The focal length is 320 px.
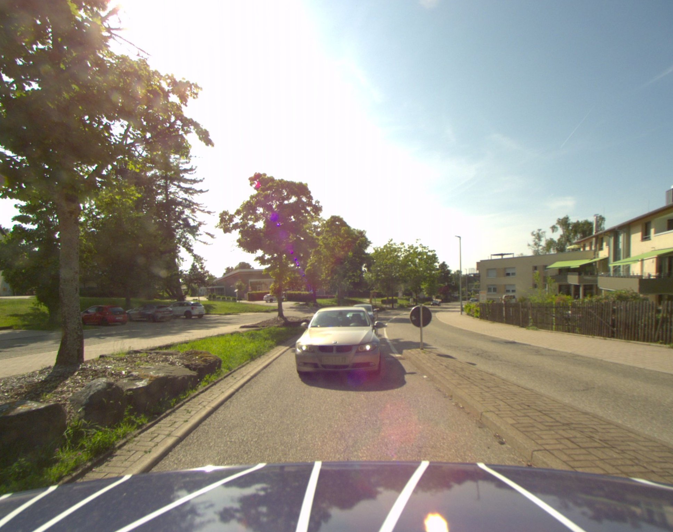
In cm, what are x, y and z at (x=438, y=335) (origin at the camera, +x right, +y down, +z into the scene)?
(465, 326, 1465)

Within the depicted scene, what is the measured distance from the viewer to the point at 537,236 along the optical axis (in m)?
72.1

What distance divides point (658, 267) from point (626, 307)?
76.5ft

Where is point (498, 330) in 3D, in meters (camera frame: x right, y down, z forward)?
(7.91, 3.25, 15.82)

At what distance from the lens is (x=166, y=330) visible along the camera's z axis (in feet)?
62.4

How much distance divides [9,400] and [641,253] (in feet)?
137

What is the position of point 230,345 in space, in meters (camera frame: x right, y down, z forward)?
(-3.67, 2.72, 10.39)

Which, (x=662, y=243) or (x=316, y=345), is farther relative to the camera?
(x=662, y=243)

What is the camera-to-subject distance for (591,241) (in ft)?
158

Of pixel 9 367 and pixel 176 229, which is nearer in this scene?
pixel 9 367

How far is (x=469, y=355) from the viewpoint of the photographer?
30.3ft

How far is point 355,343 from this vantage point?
6.75m

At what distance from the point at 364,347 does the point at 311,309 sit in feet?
116

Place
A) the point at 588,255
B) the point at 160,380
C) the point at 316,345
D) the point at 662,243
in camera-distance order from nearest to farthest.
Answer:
the point at 160,380 → the point at 316,345 → the point at 662,243 → the point at 588,255

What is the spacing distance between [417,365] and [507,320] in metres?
13.2

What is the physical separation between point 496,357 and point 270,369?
618 centimetres

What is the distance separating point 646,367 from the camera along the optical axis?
7.18 metres

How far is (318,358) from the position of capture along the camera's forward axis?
5956mm

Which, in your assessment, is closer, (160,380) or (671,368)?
(160,380)

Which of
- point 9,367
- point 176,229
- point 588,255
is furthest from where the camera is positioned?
point 588,255

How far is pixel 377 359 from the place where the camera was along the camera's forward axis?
22.6 feet

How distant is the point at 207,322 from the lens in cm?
2515

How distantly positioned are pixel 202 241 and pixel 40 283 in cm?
2371
